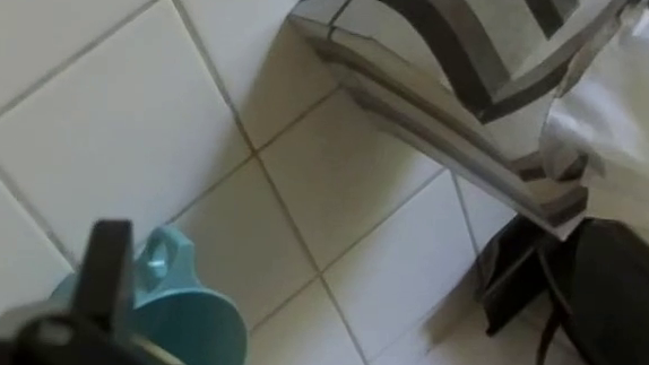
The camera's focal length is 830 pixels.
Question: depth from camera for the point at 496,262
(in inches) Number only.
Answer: 24.4

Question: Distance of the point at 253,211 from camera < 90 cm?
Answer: Yes

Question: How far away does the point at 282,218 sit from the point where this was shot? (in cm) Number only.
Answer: 48.0

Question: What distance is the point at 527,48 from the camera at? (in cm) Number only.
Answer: 35.4

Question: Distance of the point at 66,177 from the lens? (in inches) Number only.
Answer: 14.9

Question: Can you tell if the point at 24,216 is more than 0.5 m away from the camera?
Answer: No

